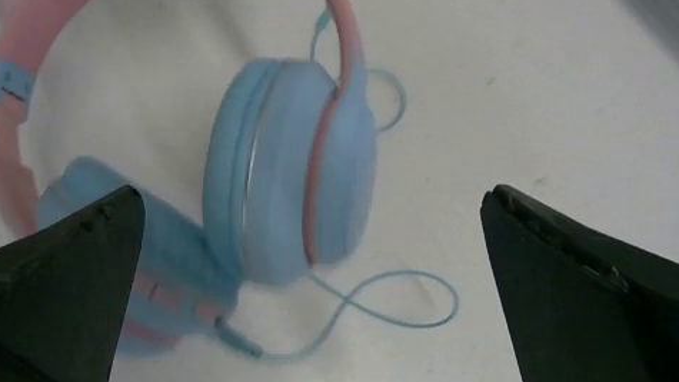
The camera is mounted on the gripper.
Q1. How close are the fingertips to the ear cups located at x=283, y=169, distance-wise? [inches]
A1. 2.8 inches

